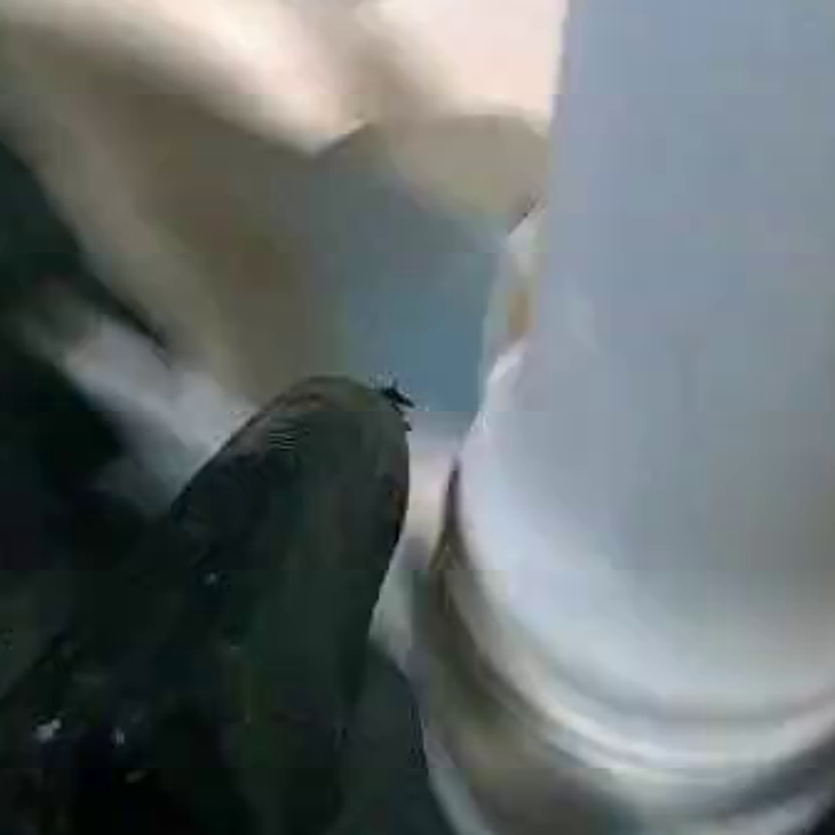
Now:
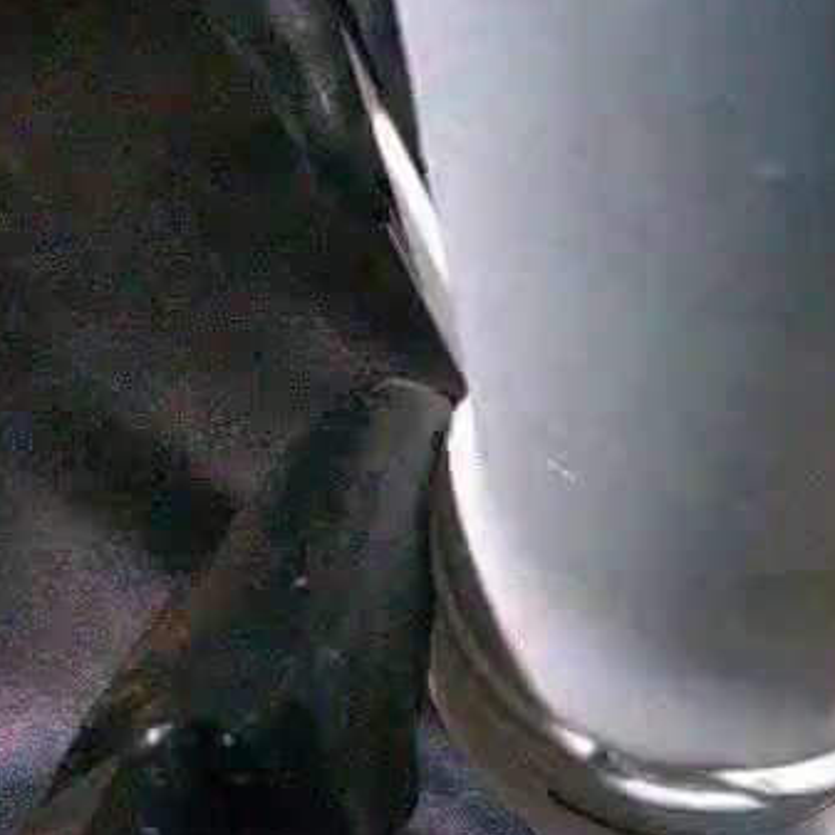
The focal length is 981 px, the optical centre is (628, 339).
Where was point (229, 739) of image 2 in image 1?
on the gripper
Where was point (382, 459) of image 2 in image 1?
on the gripper
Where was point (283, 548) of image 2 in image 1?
on the gripper
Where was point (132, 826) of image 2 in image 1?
on the gripper
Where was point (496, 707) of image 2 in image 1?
on the gripper
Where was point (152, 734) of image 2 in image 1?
on the gripper
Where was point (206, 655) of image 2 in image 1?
on the gripper
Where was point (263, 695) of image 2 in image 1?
on the gripper
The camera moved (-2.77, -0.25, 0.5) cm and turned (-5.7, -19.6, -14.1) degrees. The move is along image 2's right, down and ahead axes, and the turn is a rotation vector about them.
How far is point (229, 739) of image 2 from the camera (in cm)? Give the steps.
Same point in image 1: it moves with the camera, so can't triangulate
Depth ≈ 5.7 cm
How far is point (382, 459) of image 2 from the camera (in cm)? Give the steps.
Same point in image 1: it moves with the camera, so can't triangulate
Depth ≈ 8.3 cm
